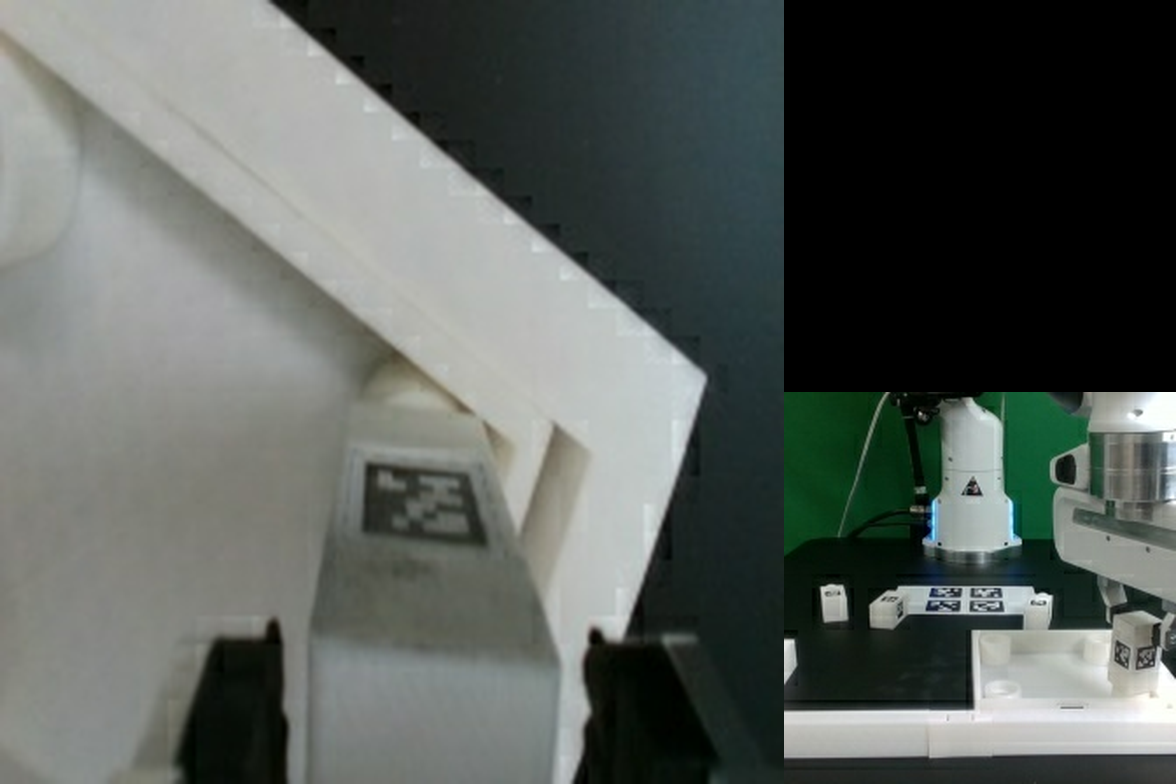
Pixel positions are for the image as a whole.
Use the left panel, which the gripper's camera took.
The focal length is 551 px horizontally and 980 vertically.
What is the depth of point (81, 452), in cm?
15.8
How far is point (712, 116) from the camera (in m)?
0.146
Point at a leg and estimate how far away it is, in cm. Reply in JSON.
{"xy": [428, 561], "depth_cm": 7.3}
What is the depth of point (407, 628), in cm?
6.3
